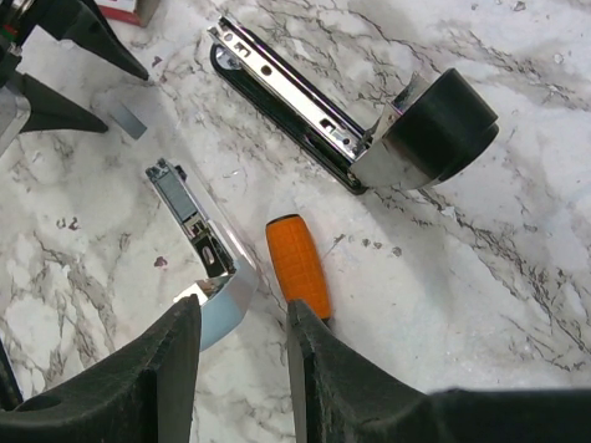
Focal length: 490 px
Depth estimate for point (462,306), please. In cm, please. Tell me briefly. About 27.9 cm.
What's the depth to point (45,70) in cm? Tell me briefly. Roughly 38.8 cm from the viewpoint.
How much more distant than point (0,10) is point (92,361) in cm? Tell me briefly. It's 9.3 cm farther away.
